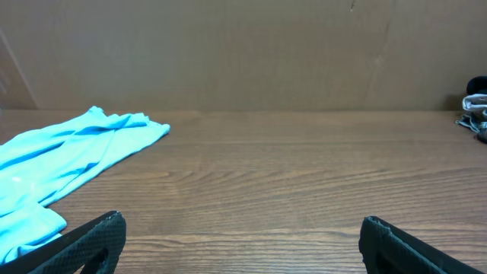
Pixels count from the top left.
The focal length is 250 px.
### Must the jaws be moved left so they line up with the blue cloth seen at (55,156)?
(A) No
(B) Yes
B

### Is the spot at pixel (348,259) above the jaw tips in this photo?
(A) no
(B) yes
A

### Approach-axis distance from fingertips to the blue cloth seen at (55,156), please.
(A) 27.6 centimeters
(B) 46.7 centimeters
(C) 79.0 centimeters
A

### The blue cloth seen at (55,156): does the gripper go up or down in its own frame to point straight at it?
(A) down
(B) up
A

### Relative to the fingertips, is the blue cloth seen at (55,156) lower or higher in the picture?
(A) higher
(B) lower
A

